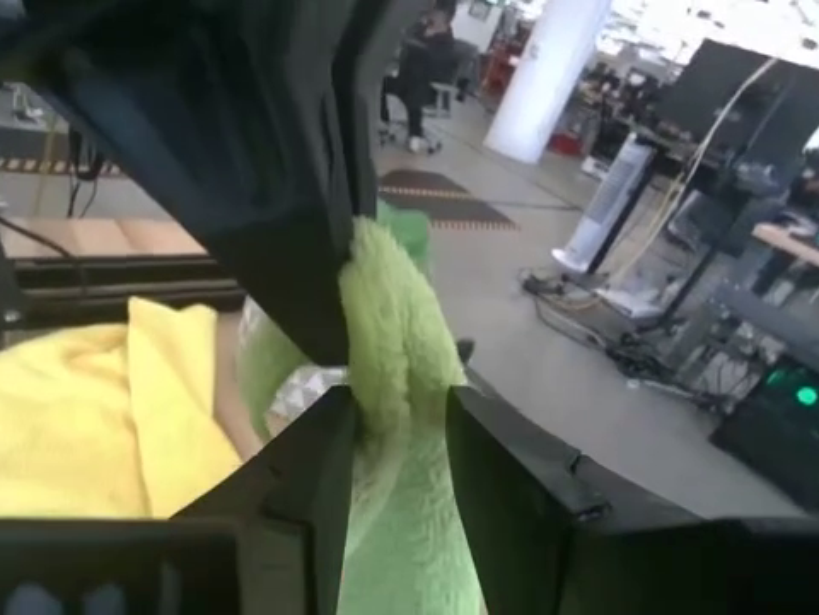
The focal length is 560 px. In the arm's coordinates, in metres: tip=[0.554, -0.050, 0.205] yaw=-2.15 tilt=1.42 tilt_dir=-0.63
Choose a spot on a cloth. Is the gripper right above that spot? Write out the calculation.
Cloth: at (410, 574)
Where the gripper would land: (400, 404)
Offset right in the picture ≈ 0.016 m
Offset up in the picture ≈ -0.008 m
Picture right, in the arm's axes = (cos(yaw), sin(yaw)) = (cos(-2.15), sin(-2.15)) = (-0.547, -0.837)
Picture up, in the arm's axes = (-sin(yaw), cos(yaw)) = (0.837, -0.547)
Move = offset right × picture right + offset up × picture up = 0.016 × (-0.547, -0.837) + (-0.008) × (0.837, -0.547) = (-0.015, -0.009) m
Goal = tip + move = (0.554, -0.050) + (-0.015, -0.009) = (0.539, -0.059) m
Length of the move = √((-0.015)² + (-0.009)²) = 0.017 m
Lined up (within 0.02 m)? 0.017 < 0.02, so yes
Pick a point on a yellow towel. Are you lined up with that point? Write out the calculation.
Yellow towel: at (65, 433)
Where the gripper would land: (400, 404)
Offset right in the picture ≈ -0.120 m
Offset up in the picture ≈ 0.171 m, ignoring height (the point only appears below the landing spot because of the viewpoint)
Picture right, in the arm's axes = (cos(yaw), sin(yaw)) = (cos(-2.15), sin(-2.15)) = (-0.547, -0.837)
Picture up, in the arm's axes = (-sin(yaw), cos(yaw)) = (0.837, -0.547)
Move = offset right × picture right + offset up × picture up = -0.120 × (-0.547, -0.837) + 0.171 × (0.837, -0.547) = (0.209, 0.007) m
Goal = tip + move = (0.554, -0.050) + (0.209, 0.007) = (0.763, -0.043) m
Length of the move = √(0.209² + 0.007²) = 0.209 m
Lined up (within 0.02 m)? 0.209 ≥ 0.02, so no
